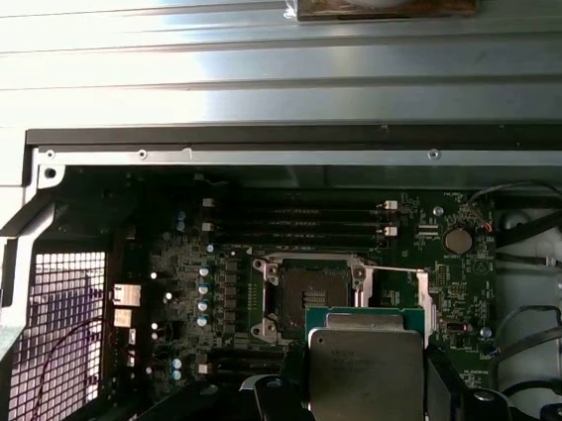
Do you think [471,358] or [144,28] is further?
[144,28]

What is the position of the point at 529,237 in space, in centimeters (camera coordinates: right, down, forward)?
(19.9, 2.1, 31.0)

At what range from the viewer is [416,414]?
0.133 metres

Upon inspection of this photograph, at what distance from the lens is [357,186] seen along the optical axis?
0.312m

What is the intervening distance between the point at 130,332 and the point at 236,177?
6.09 inches

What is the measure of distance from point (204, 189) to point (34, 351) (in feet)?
0.536

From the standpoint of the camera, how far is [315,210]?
0.324 metres

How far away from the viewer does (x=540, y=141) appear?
0.549 ft

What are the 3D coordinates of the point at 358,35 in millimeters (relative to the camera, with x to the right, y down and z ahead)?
(69, -156, 346)

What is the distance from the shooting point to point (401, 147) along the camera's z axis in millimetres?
175

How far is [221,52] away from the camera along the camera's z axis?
1.190ft

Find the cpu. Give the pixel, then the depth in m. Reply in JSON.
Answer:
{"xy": [366, 374], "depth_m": 0.138}

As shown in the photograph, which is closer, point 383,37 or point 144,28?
point 383,37

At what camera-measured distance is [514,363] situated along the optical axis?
0.305 metres

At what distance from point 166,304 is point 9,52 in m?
0.308

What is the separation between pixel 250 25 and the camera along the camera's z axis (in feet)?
1.184

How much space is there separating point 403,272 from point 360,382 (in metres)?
0.188

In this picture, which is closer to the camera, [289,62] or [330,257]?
[330,257]
